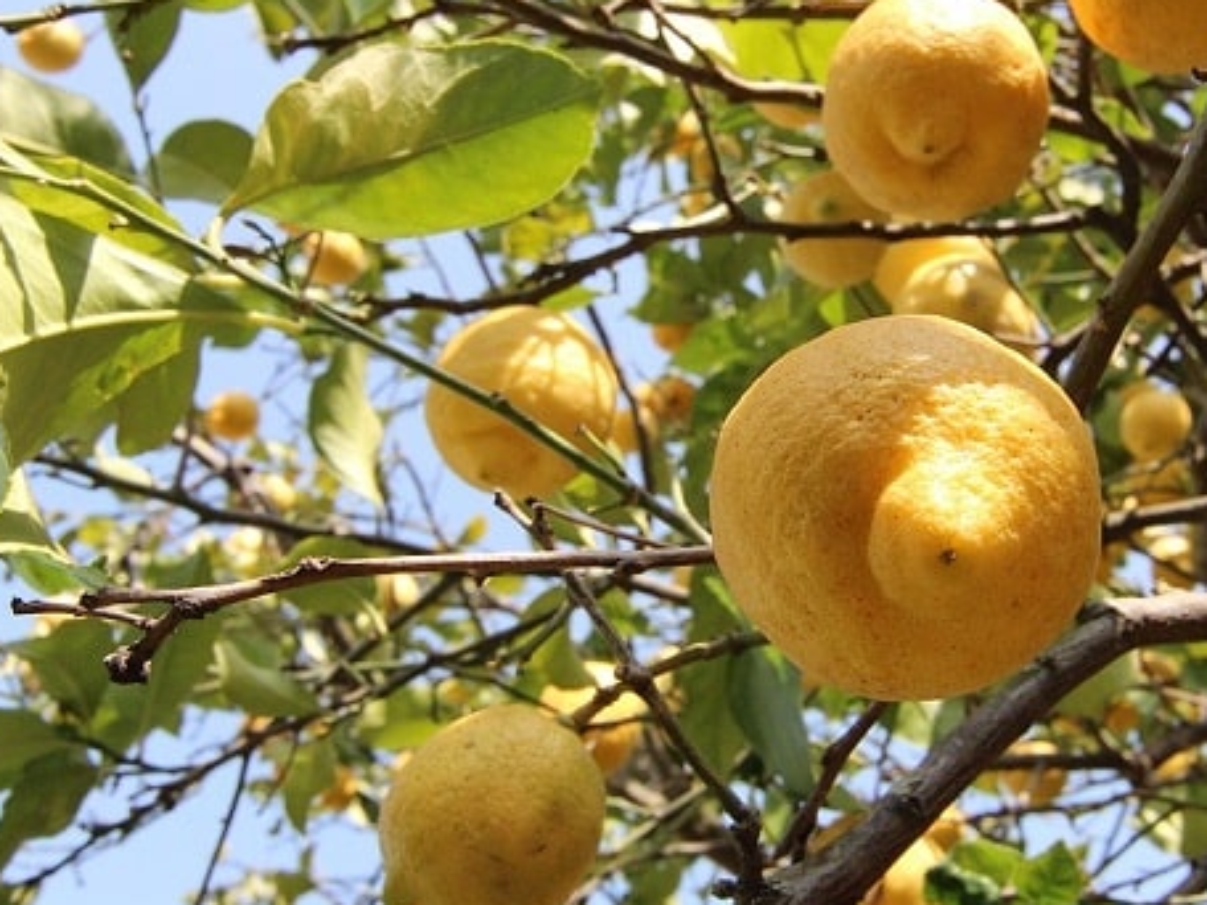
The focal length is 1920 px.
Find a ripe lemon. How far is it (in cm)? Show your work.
Location: (906, 506)
Opposite edges: (721, 432), (1091, 580)
Size in pixels = √((1091 - 721)² + (580 - 432)²) = 399 px
True size ≈ 6.8 cm
Depth = focal length · true size / size in pixels = 1920 · 6.8 / 399 = 32.7 cm
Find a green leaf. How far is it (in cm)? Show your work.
Location: (422, 138)
Opposite edges: (247, 170), (596, 109)
Size in pixels = √((596 - 247)² + (170 - 109)²) = 354 px
True size ≈ 8.0 cm
Depth = focal length · true size / size in pixels = 1920 · 8.0 / 354 = 43.4 cm
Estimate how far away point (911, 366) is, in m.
0.337
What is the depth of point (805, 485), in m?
0.326
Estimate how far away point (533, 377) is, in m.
0.520
